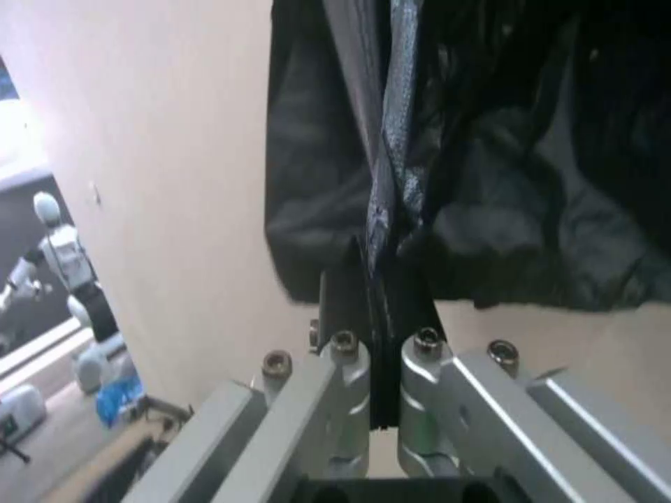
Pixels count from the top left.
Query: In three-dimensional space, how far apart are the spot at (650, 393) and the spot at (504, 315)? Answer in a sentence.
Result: Taking depth into account, the spot at (650, 393) and the spot at (504, 315) are 15.1 centimeters apart.
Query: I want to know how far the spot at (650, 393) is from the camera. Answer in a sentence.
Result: Seen from the camera, the spot at (650, 393) lies at a depth of 36.3 centimeters.
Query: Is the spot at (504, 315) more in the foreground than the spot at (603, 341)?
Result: no
